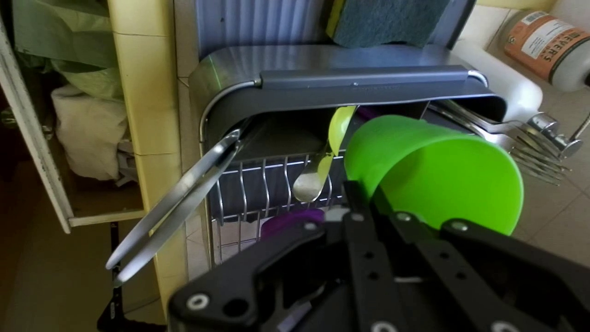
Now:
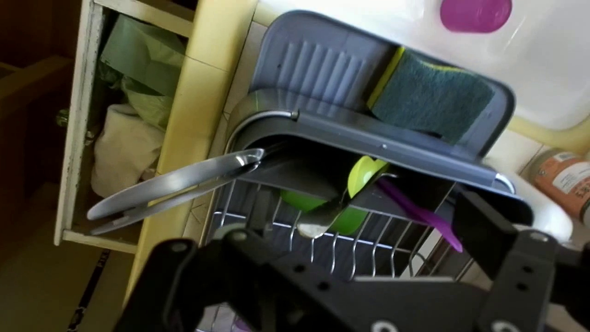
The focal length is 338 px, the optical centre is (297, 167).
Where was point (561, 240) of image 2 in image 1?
[531, 114]
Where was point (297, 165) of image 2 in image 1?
[274, 125]
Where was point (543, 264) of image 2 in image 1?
on the gripper
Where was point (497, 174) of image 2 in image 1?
[469, 71]
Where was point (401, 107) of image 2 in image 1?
[363, 27]
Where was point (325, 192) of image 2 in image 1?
[307, 144]
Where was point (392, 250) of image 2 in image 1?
hidden
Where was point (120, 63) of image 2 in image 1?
[40, 48]
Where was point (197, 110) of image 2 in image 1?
[151, 86]
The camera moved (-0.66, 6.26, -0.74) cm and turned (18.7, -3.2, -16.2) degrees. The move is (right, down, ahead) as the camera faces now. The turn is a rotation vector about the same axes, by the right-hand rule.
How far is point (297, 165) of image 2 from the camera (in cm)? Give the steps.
Match in image 1: (274, 125)
Lens distortion: small
Corrected for the turn = (274, 125) rotated by (-18.7, 3.2, 16.2) degrees = (290, 233)
Disparity in y = 233 - 165 = 68 px
Pixels from centre = 233 - 167 = 66 px
Depth = (focal length × move down - pixels from centre × move ahead) / disparity = (338 × 6.26 - 66 × (-0.74)) / 68 = (2115.88 - (-48.84)) / 68 = 2164.72 / 68 = 31.8 cm
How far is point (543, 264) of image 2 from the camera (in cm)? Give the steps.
Match in image 1: it moves with the camera, so can't triangulate
Depth ≈ 9.4 cm
